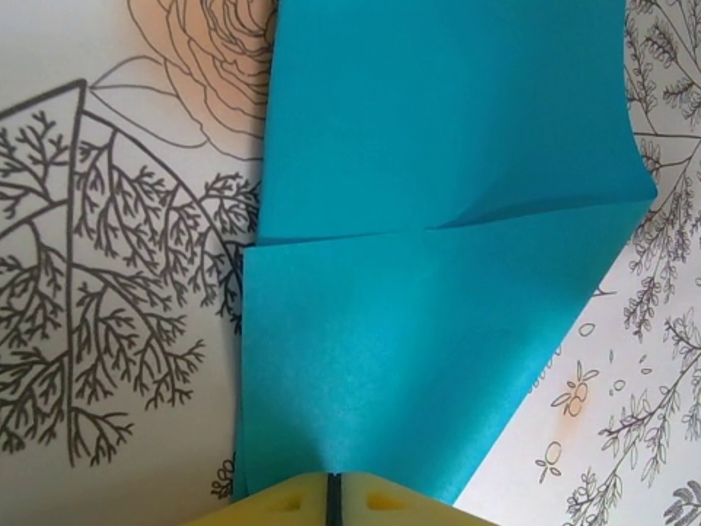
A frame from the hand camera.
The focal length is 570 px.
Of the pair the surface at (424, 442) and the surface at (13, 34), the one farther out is the surface at (424, 442).
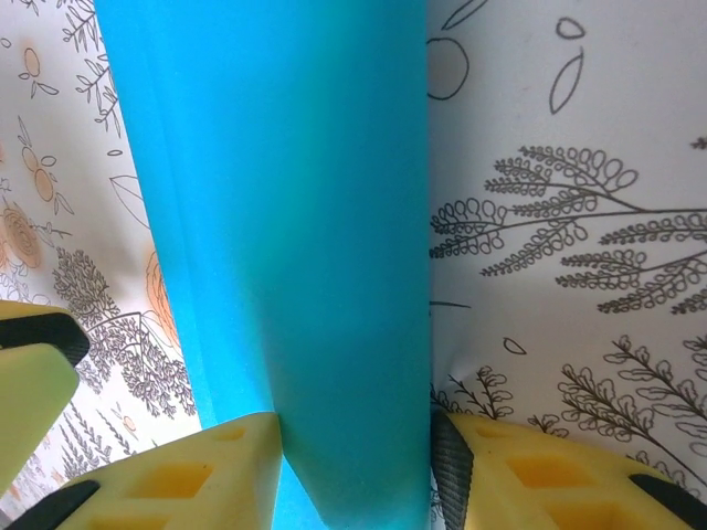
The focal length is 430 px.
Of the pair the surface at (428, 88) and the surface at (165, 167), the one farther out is the surface at (165, 167).
